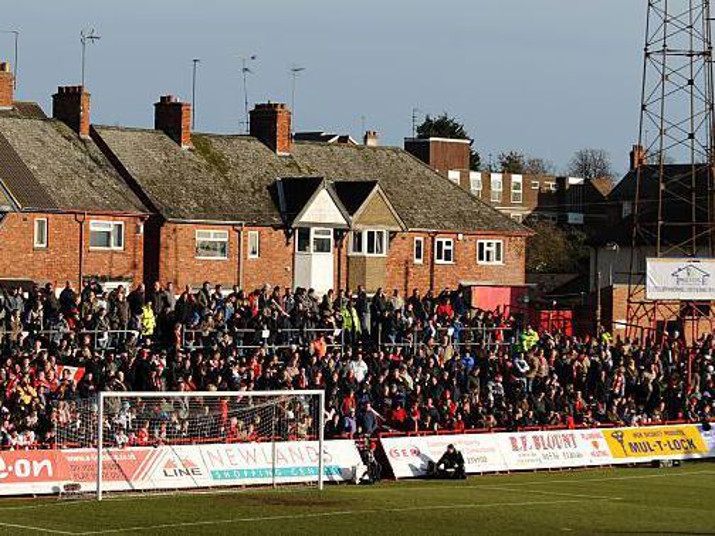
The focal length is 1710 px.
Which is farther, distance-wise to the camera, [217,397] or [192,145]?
[192,145]

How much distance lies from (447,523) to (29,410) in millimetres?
10070

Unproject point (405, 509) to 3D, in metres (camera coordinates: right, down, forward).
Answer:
(0.94, 4.78, 33.78)

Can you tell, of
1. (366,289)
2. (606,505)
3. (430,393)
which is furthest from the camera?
(366,289)

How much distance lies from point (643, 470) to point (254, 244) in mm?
22818

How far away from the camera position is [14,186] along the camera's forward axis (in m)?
59.2

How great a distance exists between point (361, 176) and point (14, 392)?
38.3 m

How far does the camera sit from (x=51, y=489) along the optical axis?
35.3m

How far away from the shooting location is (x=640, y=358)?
54999 millimetres

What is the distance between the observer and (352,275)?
222 feet

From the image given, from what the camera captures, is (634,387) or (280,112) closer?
(634,387)

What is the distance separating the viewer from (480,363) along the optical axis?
49481 mm

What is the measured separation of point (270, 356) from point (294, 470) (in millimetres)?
6483

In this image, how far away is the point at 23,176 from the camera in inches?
2368

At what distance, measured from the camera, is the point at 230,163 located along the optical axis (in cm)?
6873

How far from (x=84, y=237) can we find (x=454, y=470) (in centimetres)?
2254

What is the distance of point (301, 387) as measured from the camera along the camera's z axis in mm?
42714

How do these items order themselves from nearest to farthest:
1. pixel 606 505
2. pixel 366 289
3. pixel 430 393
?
pixel 606 505 → pixel 430 393 → pixel 366 289

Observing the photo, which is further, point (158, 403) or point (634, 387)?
point (634, 387)

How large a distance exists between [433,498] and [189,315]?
1105 centimetres

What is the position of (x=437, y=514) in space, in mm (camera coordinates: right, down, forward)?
(1559, 4789, 33287)

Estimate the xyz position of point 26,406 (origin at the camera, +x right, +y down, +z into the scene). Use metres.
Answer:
(-7.06, 2.95, 36.41)

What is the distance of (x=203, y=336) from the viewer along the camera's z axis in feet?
149
